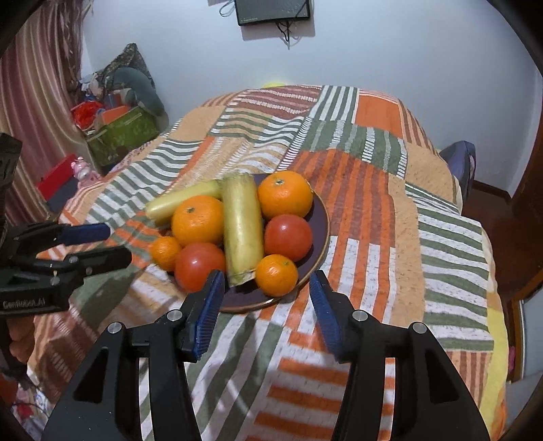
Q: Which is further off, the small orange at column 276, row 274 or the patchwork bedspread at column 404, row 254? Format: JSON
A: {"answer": "patchwork bedspread"}
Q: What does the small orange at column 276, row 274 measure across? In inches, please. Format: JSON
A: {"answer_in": 1.3}
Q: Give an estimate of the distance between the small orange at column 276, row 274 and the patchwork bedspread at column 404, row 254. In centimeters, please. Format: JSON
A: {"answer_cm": 14.1}
